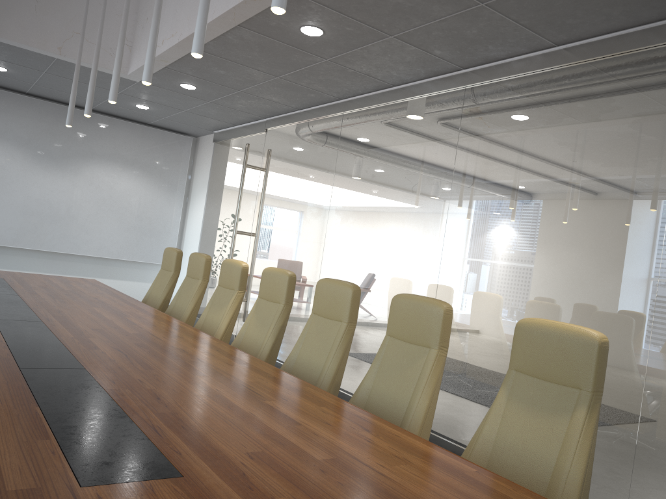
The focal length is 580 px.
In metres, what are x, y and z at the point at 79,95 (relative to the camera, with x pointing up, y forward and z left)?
(2.42, 9.02, 3.97)

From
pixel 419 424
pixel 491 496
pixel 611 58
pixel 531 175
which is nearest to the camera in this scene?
pixel 491 496

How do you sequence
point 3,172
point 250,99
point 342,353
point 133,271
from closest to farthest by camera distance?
point 342,353
point 250,99
point 3,172
point 133,271

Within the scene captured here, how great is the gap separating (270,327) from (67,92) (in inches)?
262

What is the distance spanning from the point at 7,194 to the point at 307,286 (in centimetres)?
551

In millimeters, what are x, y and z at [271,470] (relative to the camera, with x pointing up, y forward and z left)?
(-649, 1696, 181)

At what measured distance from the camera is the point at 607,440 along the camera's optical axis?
157 inches

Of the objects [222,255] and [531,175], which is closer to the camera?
[531,175]

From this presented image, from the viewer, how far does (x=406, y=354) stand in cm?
313

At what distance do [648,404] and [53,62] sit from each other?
24.4 ft

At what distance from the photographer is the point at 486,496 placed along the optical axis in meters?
1.73

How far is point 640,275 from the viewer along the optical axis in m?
3.94

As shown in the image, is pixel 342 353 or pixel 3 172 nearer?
pixel 342 353

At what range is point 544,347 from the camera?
254cm

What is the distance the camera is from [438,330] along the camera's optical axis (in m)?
3.00

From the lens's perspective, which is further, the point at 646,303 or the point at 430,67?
the point at 430,67

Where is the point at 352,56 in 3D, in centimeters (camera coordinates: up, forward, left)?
(187, 558, -19)

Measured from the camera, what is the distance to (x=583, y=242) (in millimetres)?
4318

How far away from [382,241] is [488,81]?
1948mm

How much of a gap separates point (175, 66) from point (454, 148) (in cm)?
345

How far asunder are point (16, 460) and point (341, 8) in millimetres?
4001

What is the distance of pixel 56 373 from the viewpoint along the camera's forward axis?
2.40 meters

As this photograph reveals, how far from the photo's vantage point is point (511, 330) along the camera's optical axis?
4734 mm
